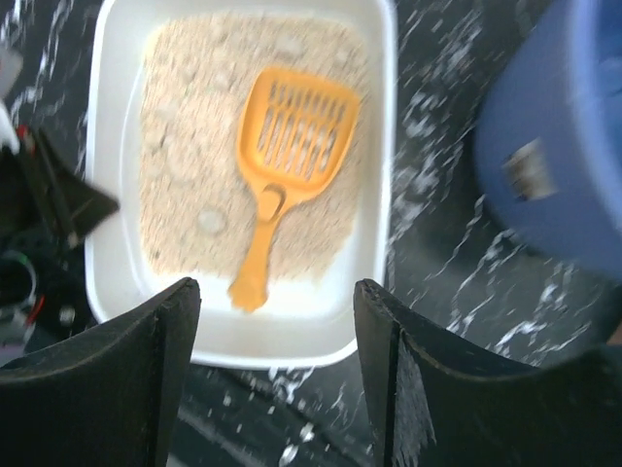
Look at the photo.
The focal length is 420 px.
Once the photo is flipped left to right, which side of the frame holds the bucket located at (591, 135), right or left?

left

Would a small pan to the right move the bucket located at (591, 135) closer to the edge of the picture?

no

